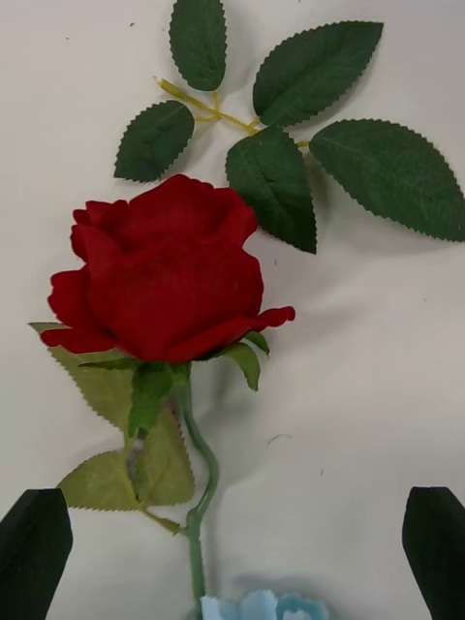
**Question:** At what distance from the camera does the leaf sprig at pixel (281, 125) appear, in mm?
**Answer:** About 157 millimetres.

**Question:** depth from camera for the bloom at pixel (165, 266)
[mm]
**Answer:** Close to 115 millimetres.

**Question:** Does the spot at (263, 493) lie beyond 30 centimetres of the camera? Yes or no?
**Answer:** no

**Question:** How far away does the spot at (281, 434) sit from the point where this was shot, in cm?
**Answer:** About 16.8 centimetres.

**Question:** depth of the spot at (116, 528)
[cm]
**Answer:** Roughly 18.8 centimetres.

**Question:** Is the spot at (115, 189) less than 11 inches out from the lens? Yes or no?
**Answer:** yes

